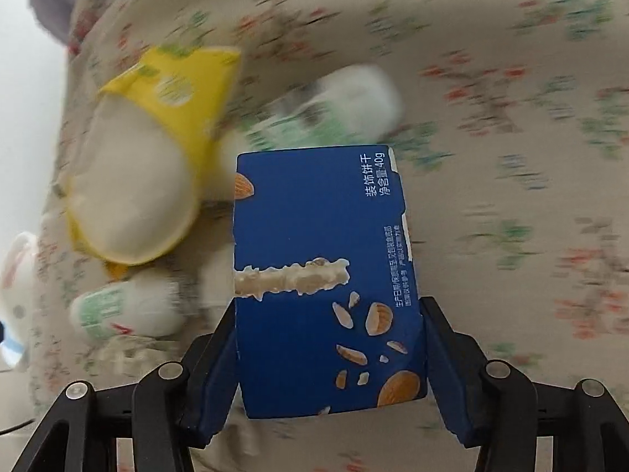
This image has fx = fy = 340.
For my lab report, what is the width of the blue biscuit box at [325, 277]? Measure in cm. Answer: Approx. 5.7cm.
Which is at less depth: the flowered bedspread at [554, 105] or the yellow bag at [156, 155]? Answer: The yellow bag.
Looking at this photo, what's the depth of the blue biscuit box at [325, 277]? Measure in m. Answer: Approx. 0.105m.
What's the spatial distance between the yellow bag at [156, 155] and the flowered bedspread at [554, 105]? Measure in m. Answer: Approx. 0.198m.
